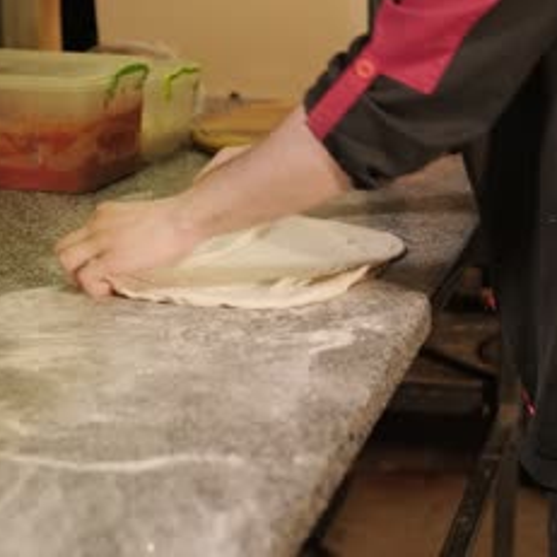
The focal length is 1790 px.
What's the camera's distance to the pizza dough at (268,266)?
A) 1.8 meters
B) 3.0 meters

A

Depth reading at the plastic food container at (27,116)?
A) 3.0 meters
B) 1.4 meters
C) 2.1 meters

C

